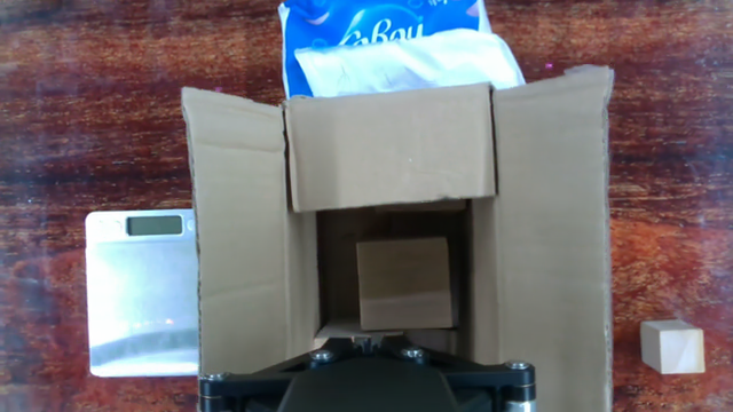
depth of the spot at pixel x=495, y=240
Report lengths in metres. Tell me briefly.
The camera is 0.261 metres from the spot at pixel x=495, y=240.
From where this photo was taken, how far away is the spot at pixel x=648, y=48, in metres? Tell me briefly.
Approximately 0.394 metres.
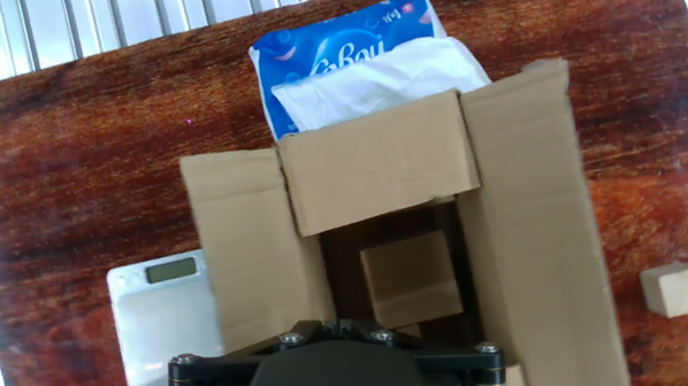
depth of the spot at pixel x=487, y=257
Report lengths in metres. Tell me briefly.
The camera is 0.308 metres from the spot at pixel x=487, y=257.
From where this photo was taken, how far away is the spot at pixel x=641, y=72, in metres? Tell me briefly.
Approximately 0.422 metres.
